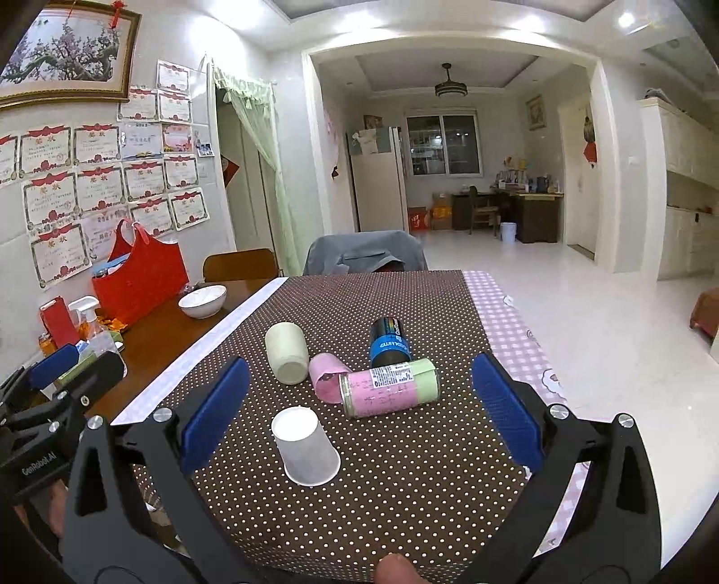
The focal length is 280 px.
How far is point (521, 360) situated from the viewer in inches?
16.54

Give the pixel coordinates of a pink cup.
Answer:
[327,376]

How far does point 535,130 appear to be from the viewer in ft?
11.32

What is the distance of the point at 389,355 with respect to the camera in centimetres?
41.6

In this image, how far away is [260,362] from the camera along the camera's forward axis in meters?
0.52

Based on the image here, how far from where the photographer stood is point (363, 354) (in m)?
0.52

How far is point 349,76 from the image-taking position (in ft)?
10.33

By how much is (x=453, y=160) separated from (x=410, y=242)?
428.5 centimetres

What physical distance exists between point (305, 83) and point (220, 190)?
4.749ft

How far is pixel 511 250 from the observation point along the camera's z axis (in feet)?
10.78

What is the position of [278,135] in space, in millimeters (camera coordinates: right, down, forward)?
(-783, -1358, 2320)

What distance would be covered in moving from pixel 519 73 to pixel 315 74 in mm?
2984

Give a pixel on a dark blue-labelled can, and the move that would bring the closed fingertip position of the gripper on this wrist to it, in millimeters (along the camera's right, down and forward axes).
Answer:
(389,342), offset (45, 67, 308)

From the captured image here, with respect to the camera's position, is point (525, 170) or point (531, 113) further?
point (525, 170)

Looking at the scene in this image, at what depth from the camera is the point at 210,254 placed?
1.52 metres

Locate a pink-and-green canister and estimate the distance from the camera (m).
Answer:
(389, 387), 0.346 m

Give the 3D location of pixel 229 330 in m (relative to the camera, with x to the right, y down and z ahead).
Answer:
(-0.344, 0.138, 0.662)

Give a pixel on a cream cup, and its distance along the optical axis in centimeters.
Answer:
(286,353), 43.6 centimeters

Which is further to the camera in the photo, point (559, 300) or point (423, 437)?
point (559, 300)

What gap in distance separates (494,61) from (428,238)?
2.98m

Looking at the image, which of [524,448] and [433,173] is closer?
[524,448]
